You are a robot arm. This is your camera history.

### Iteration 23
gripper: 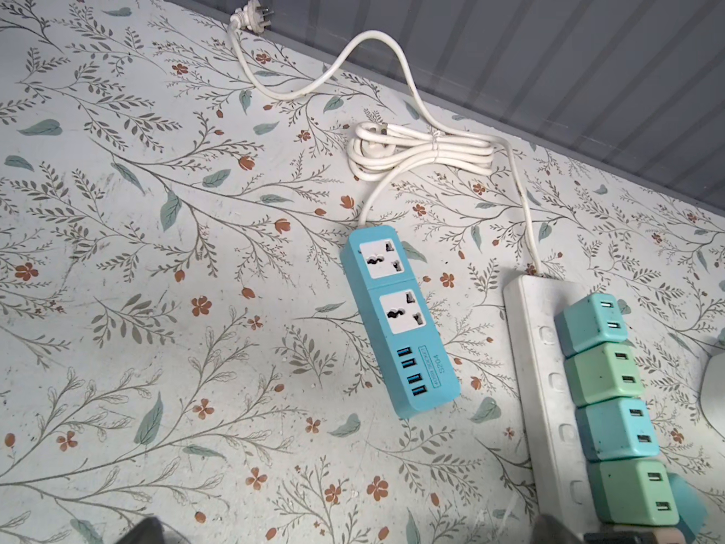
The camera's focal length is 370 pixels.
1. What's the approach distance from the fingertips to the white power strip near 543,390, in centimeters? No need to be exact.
20 centimeters
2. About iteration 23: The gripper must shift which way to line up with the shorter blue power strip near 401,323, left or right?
Right

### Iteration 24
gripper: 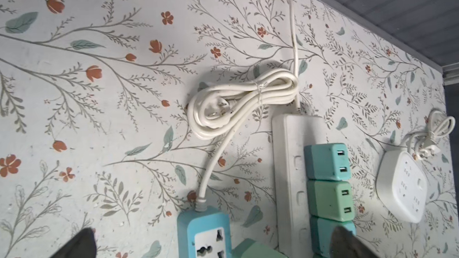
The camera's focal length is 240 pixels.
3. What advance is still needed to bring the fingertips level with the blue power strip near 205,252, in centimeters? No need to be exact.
9 centimeters
